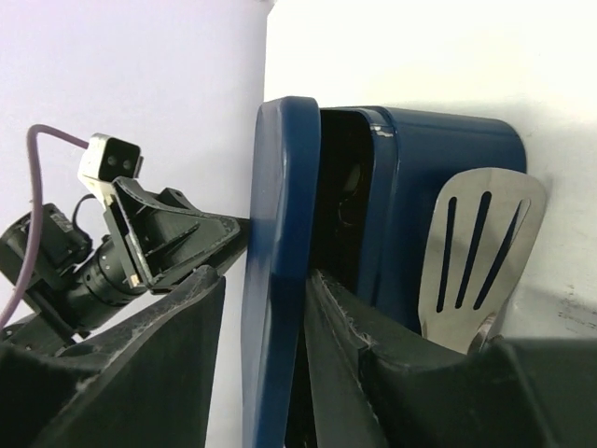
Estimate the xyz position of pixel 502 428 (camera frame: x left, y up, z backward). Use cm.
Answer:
(-1.6, -1.6, -3.3)

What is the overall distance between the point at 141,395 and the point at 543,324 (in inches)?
5.34

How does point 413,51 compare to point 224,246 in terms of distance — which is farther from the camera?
point 224,246

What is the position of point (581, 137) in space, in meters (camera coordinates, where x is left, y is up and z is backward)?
(-0.088, 0.027, -0.132)

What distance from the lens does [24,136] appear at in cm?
52.9

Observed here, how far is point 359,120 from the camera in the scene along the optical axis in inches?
5.76

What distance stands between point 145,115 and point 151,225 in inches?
12.53

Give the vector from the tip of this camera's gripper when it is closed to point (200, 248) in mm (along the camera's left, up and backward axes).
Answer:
(61, -1, -154)

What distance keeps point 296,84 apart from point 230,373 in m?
0.474

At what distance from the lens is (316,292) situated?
11.7 cm

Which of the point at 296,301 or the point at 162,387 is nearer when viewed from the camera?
the point at 162,387

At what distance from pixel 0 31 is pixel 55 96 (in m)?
0.103

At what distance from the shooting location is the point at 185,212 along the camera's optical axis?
12.24 inches

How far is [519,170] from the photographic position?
0.481 feet

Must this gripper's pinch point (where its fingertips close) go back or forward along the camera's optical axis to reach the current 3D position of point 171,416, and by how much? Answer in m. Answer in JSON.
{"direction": "back", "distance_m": 0.074}

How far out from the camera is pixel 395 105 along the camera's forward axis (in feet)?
0.776

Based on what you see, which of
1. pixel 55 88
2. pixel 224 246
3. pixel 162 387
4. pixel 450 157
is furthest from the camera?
pixel 55 88

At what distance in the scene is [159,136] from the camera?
23.00 inches

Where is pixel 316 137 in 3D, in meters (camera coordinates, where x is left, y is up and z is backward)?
(-0.006, 0.028, -0.131)

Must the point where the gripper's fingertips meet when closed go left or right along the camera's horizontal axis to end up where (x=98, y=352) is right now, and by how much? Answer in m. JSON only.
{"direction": "left", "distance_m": 0.020}

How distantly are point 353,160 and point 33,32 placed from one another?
0.571m

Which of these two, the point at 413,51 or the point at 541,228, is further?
the point at 413,51

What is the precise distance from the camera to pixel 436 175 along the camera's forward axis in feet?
0.450

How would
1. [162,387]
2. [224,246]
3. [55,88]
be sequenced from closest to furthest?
1. [162,387]
2. [224,246]
3. [55,88]

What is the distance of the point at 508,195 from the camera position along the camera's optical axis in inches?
5.45

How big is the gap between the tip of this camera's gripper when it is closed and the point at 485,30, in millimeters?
136

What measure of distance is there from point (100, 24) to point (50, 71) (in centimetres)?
9.4
